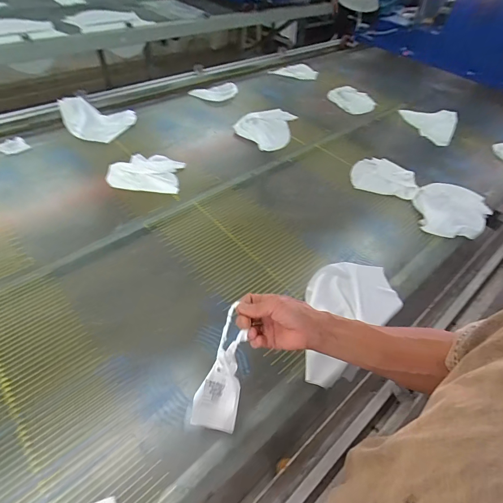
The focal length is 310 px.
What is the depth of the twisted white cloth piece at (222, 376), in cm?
47.1
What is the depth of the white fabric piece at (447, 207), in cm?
88.4
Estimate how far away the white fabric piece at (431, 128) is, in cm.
126.2
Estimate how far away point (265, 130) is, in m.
1.055
